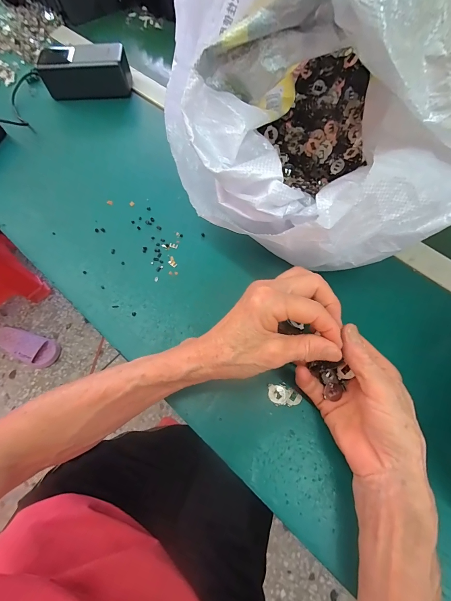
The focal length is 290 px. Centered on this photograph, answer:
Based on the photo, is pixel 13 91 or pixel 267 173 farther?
pixel 13 91

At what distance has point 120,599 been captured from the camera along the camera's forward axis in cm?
27.1

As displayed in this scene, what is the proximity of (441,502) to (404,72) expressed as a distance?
346 millimetres

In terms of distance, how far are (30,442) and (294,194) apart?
0.313 meters

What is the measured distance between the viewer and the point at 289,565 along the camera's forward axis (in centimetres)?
81.8

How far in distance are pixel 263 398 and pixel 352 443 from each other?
0.086m

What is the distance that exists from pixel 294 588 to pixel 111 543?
801 mm

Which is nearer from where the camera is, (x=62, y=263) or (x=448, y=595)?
(x=448, y=595)

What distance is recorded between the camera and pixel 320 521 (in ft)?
0.803

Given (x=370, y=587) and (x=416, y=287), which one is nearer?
(x=370, y=587)

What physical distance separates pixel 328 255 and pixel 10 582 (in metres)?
0.375

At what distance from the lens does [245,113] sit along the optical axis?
0.250m

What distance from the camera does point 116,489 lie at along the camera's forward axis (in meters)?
0.418

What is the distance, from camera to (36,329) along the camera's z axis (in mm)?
1110

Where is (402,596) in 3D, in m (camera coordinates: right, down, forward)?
(0.118, 0.197, 0.189)

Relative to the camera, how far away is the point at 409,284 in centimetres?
33.5

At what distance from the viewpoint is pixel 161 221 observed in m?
0.370

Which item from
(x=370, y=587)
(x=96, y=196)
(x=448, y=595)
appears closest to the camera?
(x=370, y=587)

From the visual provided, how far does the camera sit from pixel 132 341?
0.305m

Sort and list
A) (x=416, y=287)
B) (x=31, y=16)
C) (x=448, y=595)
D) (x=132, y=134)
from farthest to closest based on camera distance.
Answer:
1. (x=31, y=16)
2. (x=132, y=134)
3. (x=416, y=287)
4. (x=448, y=595)

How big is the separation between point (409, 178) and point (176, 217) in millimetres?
255

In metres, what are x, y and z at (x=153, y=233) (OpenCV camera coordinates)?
(-0.092, -0.085, 0.361)

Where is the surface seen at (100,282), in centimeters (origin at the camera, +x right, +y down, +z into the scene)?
(-14.6, -2.2, 33.5)
